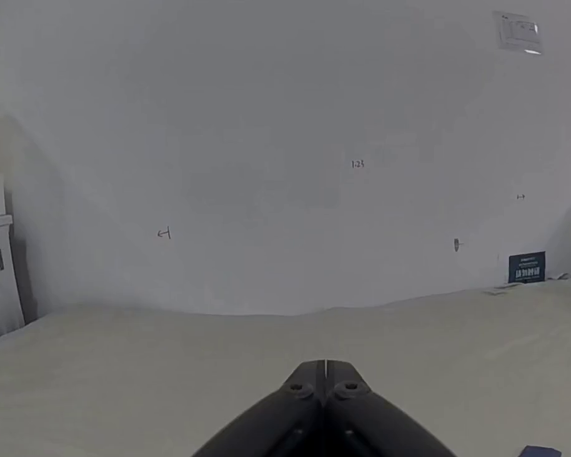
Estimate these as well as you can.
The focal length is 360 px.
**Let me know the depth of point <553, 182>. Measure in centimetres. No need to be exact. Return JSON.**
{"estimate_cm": 107}

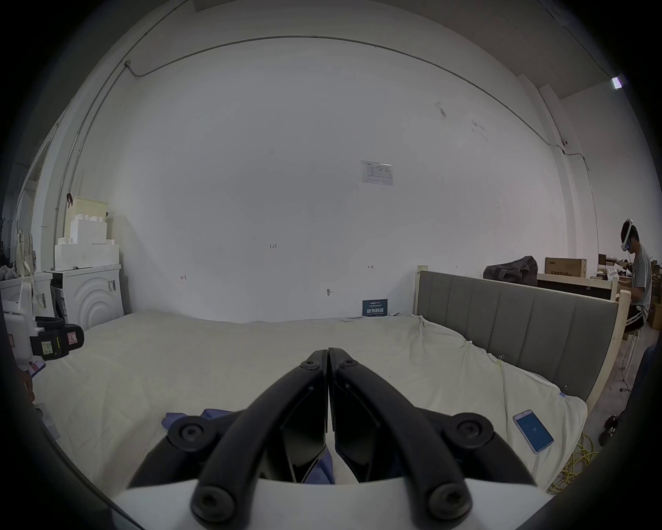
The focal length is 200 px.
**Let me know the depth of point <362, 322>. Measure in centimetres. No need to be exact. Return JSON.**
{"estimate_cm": 108}

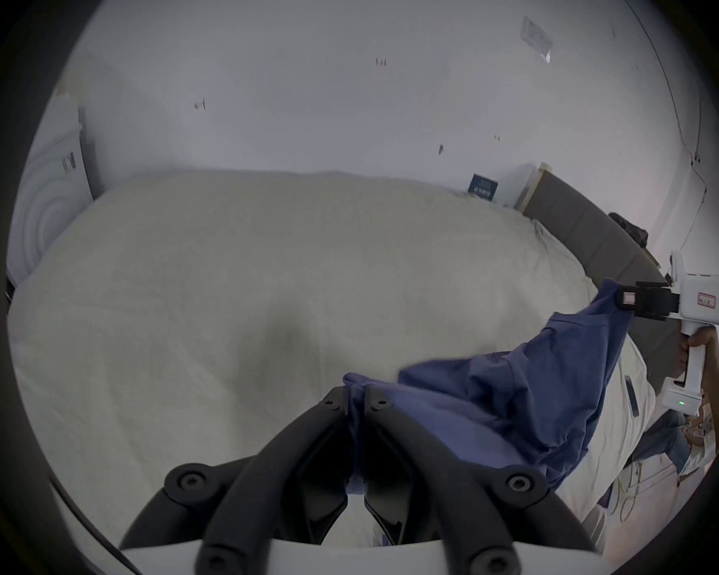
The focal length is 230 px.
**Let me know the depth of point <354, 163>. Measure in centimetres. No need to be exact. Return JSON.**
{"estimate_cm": 83}

